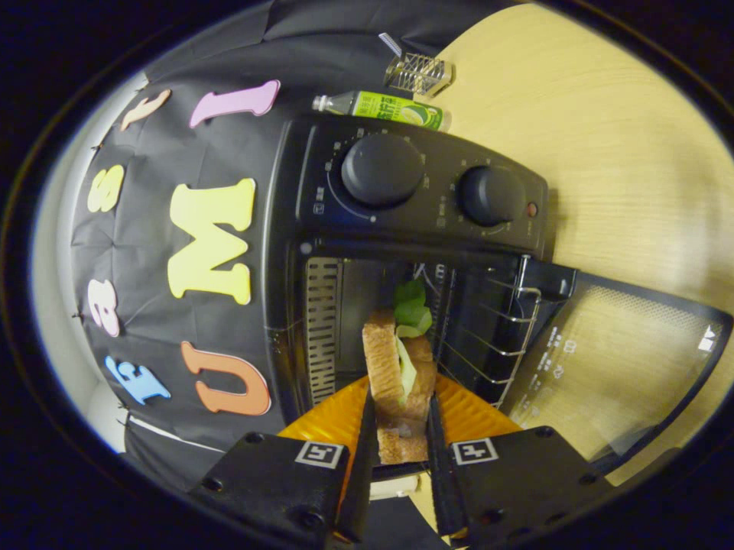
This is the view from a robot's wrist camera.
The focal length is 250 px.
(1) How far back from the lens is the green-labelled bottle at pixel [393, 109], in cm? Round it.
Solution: About 28 centimeters.
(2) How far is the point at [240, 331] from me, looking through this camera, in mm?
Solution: About 602 millimeters.
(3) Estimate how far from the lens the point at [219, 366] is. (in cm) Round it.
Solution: About 60 centimeters.
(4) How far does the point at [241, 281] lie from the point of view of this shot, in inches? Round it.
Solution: About 24 inches.
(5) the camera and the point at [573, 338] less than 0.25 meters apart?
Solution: Yes.
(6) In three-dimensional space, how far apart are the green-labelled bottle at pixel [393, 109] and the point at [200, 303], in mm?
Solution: About 709 millimeters.
